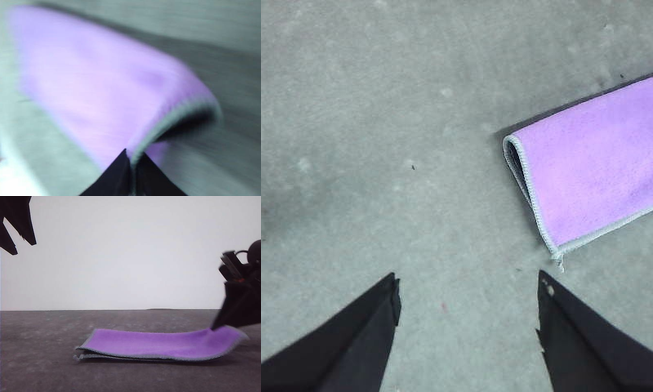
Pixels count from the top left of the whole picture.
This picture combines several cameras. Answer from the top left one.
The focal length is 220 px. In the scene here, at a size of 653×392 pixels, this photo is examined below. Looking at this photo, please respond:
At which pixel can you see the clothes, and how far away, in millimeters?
(98, 99), 178 millimeters

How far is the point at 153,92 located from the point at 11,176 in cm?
40.0

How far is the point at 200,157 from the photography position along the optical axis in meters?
0.126

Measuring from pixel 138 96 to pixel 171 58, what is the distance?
0.033m

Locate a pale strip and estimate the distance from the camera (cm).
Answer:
[9, 182], 43.5 cm

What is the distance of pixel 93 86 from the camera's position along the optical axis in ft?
0.593

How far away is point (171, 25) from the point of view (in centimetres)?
13.0

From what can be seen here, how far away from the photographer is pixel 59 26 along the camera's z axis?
0.647 ft

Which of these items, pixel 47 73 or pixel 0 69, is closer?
pixel 47 73

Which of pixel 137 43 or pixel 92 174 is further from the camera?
pixel 92 174

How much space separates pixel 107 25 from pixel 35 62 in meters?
0.115

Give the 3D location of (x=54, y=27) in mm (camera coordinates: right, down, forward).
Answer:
(-68, -63, 202)

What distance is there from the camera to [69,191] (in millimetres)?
252

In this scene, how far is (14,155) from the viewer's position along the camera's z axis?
0.389 m

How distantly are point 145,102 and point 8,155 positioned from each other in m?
0.376

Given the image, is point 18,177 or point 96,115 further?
point 18,177

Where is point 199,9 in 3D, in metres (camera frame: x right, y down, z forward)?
(0.036, -0.046, 0.117)

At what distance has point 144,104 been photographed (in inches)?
5.68

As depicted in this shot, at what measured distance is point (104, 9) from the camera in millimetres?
171
